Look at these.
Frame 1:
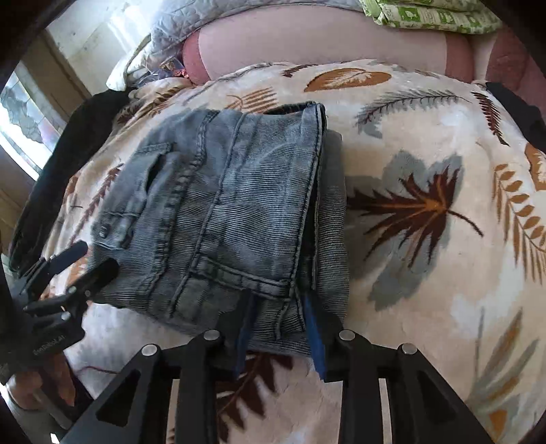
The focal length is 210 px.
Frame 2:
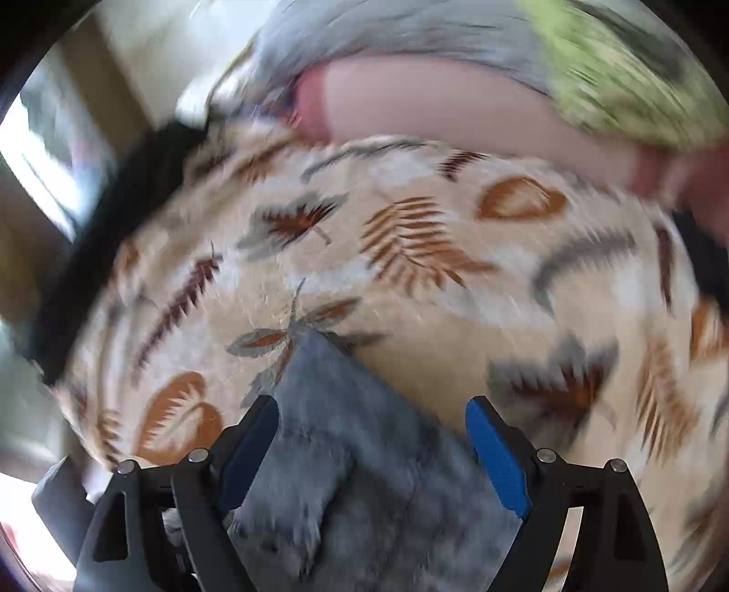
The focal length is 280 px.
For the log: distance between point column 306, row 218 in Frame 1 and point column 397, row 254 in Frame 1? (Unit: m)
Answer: 0.072 m
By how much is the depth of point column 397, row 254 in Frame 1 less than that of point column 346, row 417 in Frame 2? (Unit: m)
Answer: 0.075 m
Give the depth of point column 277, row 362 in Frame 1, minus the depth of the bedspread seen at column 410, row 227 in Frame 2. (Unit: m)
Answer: -0.207 m
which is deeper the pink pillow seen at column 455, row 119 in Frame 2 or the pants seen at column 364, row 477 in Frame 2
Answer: the pink pillow
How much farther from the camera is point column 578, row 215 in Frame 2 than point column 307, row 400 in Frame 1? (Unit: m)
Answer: 0.203 m
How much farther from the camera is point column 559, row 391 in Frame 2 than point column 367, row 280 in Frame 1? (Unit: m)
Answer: 0.088 m
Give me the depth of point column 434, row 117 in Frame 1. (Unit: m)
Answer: 0.176 m
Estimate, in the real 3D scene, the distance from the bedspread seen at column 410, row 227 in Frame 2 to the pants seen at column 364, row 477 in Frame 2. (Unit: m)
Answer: 0.275 m
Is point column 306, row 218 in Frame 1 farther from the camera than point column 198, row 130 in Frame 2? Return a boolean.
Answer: false
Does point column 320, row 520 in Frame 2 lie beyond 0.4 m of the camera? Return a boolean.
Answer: false
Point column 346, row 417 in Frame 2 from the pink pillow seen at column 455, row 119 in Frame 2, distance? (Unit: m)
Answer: 0.508 m
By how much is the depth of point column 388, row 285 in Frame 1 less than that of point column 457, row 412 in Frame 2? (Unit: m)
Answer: 0.105 m
